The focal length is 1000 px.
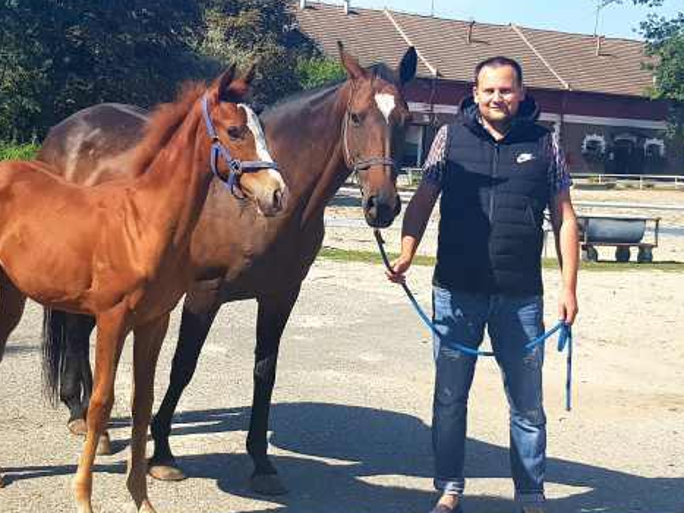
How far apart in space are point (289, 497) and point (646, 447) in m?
2.89

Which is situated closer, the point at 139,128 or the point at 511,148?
the point at 511,148

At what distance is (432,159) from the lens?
547 cm

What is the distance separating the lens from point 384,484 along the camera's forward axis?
19.6ft

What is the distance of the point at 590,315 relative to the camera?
13129 millimetres

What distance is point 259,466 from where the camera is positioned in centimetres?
570

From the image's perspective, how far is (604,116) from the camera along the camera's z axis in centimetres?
6538

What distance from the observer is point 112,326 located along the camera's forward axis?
15.6 ft

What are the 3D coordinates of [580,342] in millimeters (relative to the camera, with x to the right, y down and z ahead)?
(2671, 958, 11426)

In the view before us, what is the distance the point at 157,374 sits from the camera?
27.2 feet

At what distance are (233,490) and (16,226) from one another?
188 cm

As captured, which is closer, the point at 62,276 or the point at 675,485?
the point at 62,276

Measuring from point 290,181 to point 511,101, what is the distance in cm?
130

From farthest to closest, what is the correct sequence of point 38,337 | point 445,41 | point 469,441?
point 445,41, point 38,337, point 469,441

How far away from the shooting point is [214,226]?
575cm

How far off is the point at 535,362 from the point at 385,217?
1.11 metres

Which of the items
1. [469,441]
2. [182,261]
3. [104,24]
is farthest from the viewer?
[104,24]

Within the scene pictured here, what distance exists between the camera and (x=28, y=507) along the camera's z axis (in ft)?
16.6

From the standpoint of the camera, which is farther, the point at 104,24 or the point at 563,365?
the point at 104,24

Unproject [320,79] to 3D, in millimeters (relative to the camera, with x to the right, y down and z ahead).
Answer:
(-1027, -8253, 46788)

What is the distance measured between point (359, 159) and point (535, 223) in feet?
3.23

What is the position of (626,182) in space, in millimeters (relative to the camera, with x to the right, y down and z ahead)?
(16013, -4186, 57441)

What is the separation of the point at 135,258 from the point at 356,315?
24.6ft
